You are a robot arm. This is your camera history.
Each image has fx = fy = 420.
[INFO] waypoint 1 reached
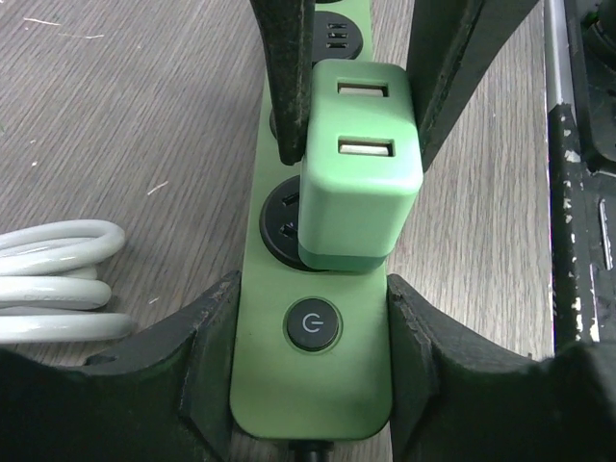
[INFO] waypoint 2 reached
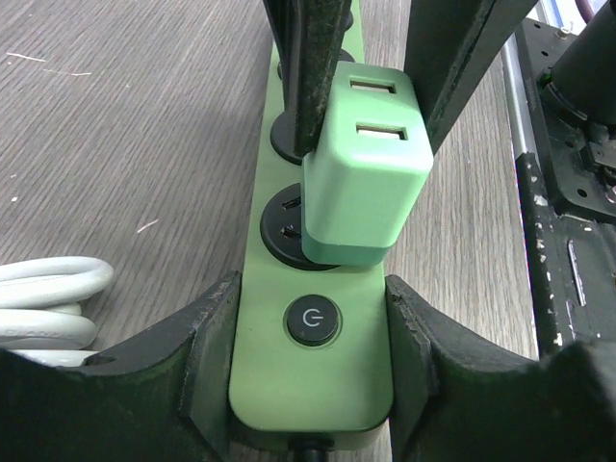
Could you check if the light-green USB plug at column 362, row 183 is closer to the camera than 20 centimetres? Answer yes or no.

Yes

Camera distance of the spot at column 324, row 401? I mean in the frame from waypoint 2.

11 centimetres

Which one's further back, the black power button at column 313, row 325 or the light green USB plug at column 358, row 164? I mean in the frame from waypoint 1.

The black power button

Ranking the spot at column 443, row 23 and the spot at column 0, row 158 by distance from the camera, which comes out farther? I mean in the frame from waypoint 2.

The spot at column 0, row 158

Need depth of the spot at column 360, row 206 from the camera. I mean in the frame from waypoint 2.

10 centimetres

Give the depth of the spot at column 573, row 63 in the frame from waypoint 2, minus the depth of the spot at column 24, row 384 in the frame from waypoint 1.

21 centimetres

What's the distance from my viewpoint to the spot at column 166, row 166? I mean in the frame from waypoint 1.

18 centimetres

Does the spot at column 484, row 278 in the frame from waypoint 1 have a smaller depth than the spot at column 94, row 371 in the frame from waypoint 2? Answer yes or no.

No

